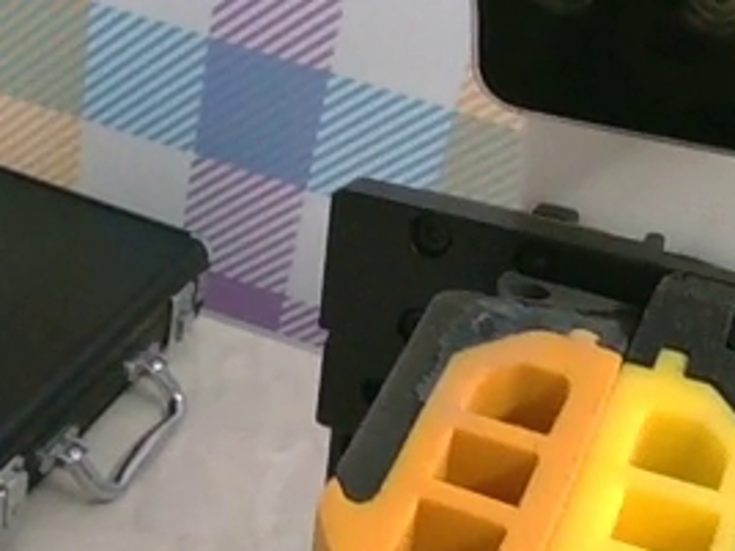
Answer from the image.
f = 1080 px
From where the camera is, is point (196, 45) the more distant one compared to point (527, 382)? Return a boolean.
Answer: true
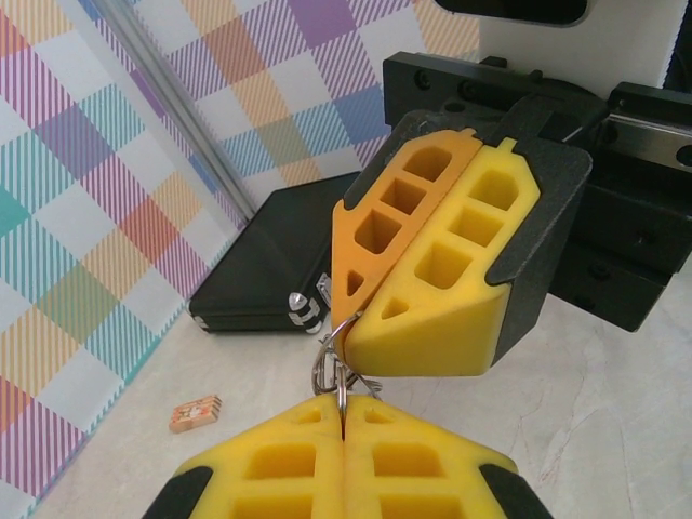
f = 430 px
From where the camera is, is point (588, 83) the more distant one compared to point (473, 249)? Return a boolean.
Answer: true
